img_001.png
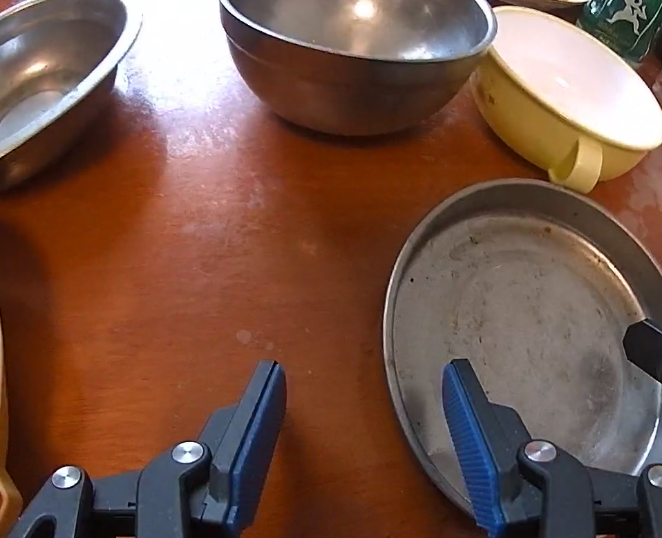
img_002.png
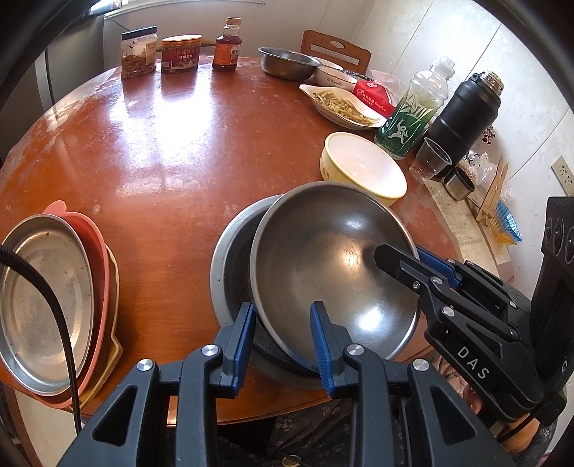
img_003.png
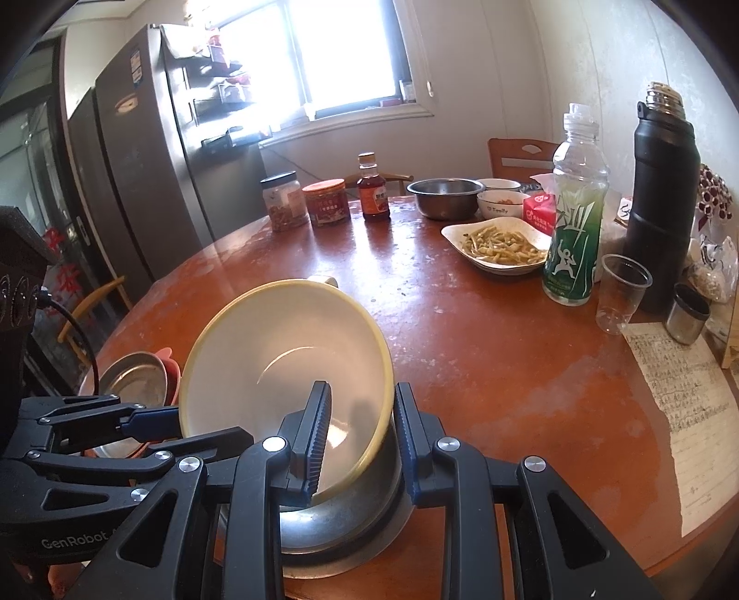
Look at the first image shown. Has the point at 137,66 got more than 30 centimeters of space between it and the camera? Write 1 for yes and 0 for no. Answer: 0
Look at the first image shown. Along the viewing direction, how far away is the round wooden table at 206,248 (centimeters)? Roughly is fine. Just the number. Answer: 15
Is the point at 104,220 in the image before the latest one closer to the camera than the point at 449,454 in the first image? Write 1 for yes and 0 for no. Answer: 0
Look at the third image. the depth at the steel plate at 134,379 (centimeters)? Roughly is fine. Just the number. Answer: 25
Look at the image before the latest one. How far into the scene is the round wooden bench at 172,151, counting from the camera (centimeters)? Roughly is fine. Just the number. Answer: 22
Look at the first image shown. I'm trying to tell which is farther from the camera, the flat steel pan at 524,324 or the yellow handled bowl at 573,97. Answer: yellow handled bowl
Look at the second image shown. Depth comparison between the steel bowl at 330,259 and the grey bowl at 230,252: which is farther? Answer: steel bowl
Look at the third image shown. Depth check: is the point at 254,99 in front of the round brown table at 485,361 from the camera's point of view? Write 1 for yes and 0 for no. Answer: 0
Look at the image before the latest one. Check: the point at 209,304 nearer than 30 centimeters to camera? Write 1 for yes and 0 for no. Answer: 1
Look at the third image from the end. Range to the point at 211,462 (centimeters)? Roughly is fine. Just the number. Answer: 8
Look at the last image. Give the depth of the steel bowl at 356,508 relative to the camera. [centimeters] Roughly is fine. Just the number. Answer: 12
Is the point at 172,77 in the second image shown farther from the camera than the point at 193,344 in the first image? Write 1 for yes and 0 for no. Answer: 1
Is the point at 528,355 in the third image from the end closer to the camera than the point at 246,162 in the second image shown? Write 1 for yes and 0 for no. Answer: 1
